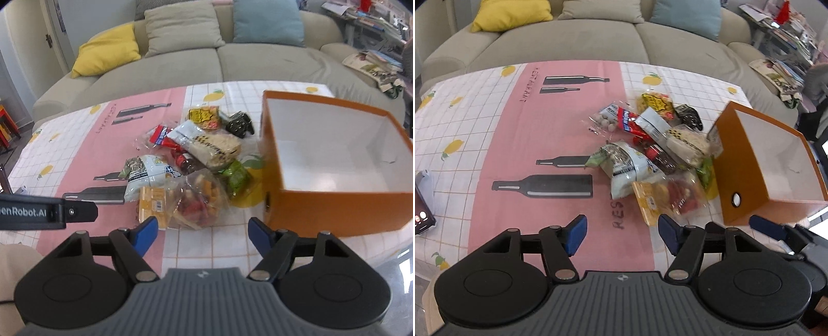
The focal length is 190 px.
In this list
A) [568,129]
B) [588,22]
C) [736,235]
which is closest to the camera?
[736,235]

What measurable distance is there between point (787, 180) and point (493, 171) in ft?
2.33

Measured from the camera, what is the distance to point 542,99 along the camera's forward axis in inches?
15.60

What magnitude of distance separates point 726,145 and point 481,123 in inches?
20.60

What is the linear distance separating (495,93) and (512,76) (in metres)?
0.09

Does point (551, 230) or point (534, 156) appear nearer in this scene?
point (551, 230)

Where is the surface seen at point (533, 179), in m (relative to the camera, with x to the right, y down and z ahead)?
(-0.147, 0.012, 0.296)

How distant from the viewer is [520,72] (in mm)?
450

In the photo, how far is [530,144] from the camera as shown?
0.33 m

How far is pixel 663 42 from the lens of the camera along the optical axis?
2.264ft

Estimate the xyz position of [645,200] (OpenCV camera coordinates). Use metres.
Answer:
(0.032, 0.039, 0.264)

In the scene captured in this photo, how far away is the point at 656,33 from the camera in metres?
0.74

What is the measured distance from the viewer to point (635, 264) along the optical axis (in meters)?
0.26

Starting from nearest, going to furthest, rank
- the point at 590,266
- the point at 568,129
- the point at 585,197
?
1. the point at 590,266
2. the point at 585,197
3. the point at 568,129

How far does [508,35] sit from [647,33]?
66.3 cm

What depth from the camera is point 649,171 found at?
30.1 cm

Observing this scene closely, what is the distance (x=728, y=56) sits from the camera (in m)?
0.77

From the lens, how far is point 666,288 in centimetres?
5.4

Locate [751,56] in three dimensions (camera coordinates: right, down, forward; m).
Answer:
(0.863, -0.773, 0.895)

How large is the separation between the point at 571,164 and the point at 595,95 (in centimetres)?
19.6

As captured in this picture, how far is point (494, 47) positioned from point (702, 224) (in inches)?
37.04

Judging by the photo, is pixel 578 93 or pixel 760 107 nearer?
pixel 578 93

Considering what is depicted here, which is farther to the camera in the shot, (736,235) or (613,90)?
(613,90)
